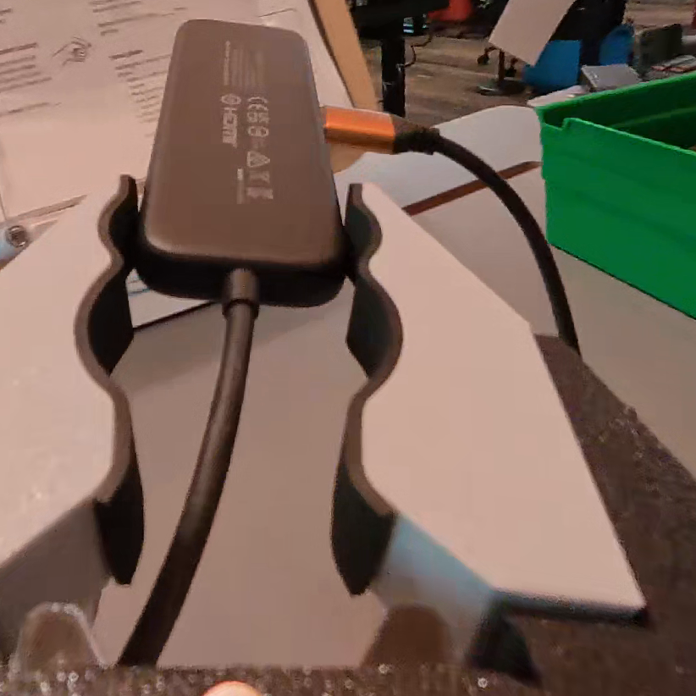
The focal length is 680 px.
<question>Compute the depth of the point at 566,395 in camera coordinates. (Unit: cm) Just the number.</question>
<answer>9.1</answer>
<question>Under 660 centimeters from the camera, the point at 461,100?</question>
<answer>Yes</answer>
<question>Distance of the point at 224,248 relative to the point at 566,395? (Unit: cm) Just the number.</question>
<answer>6.0</answer>
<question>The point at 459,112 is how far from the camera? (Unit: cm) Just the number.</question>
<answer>343.5</answer>
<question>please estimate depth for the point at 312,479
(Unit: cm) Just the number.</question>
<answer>33.7</answer>
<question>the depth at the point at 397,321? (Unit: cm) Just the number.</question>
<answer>9.9</answer>
